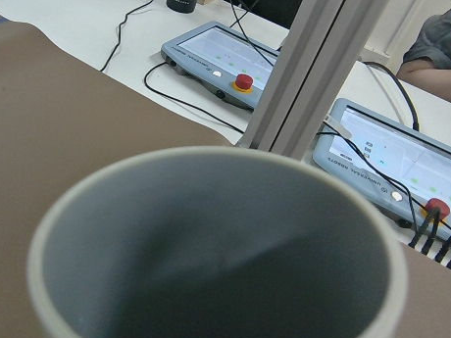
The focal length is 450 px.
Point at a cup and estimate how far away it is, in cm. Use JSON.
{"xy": [197, 245], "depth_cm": 15.2}
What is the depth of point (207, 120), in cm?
72.9
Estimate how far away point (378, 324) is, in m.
0.087
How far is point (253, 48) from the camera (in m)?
0.922
